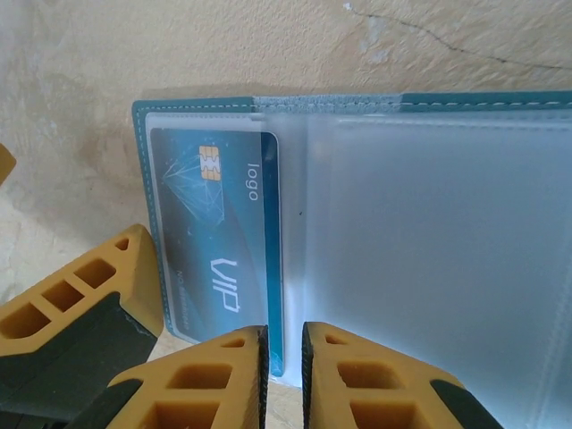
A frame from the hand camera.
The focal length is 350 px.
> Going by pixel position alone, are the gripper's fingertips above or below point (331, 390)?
Above.
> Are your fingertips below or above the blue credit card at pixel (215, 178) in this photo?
Below.
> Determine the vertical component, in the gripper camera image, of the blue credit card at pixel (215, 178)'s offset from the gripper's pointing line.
Up: 31 mm.
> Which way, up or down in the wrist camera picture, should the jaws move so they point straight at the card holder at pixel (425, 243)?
Up.
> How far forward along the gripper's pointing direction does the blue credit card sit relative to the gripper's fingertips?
39 mm.
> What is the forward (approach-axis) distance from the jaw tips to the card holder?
8 mm.
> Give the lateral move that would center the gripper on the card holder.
Right: 35 mm.
